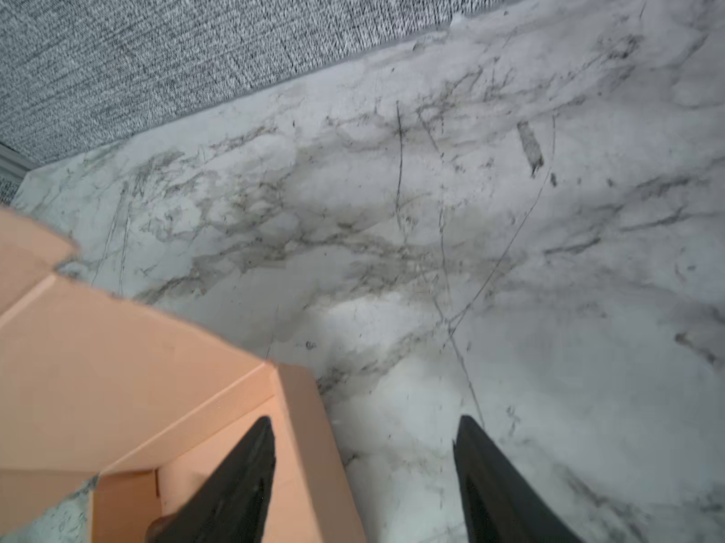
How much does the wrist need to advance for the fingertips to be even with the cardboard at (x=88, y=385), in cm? Approx. 3.5 cm.
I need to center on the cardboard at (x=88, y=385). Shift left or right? Confirmed: left.
